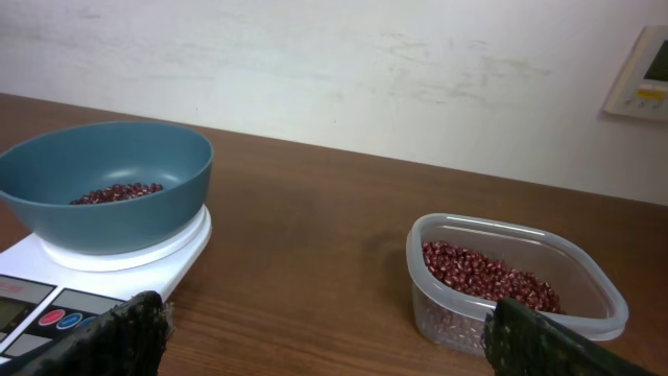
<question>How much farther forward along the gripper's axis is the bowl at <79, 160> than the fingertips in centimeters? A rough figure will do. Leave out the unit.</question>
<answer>25</answer>
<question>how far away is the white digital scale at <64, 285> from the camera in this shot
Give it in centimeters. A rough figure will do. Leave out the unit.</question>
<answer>27</answer>
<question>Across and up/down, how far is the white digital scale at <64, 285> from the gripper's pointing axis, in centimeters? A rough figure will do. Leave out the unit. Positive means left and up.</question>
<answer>(22, -11)</answer>
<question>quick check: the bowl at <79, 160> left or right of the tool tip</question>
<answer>left</answer>
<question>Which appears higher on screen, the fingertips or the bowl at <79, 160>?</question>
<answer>the bowl at <79, 160></answer>
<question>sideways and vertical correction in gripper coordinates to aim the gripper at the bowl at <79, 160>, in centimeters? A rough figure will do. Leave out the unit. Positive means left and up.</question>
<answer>(26, -5)</answer>
